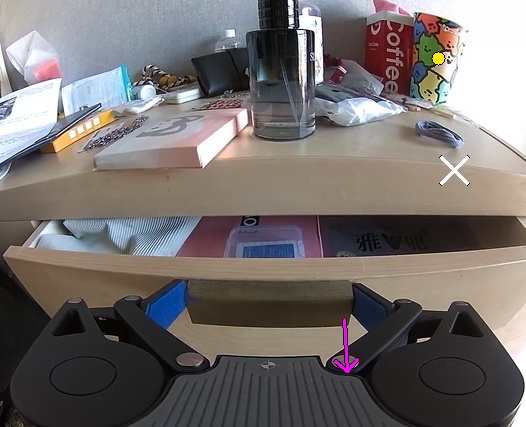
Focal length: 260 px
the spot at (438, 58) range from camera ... 26.0 cm
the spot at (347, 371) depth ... 5.5 cm
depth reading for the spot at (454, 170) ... 15.8 cm
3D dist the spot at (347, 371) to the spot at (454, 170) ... 17.5 cm
